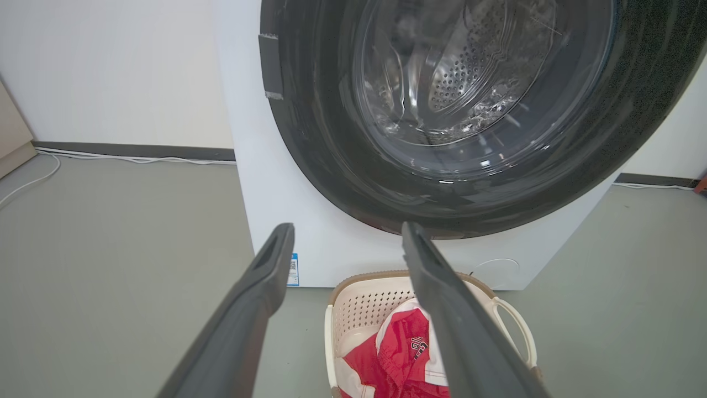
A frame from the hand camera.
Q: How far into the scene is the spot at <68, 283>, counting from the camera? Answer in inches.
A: It's roughly 23.3 in from the lens.
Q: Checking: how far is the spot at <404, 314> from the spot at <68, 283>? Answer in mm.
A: About 766 mm.
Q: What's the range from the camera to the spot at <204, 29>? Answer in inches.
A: I'd say 31.6 in.
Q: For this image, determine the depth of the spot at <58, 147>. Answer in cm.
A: Close to 101.6 cm.
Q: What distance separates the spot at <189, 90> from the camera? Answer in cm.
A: That's 93.8 cm.
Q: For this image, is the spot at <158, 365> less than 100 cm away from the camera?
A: Yes.
